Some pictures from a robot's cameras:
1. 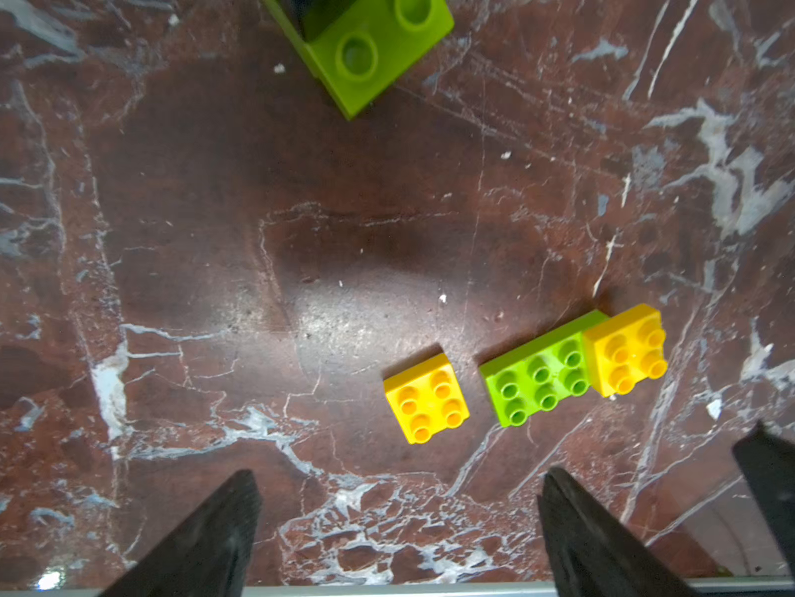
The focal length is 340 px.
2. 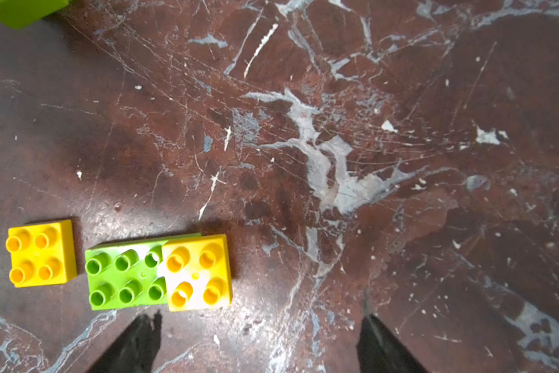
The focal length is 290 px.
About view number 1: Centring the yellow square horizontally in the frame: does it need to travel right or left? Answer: Left
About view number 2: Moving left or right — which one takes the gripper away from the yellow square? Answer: Right
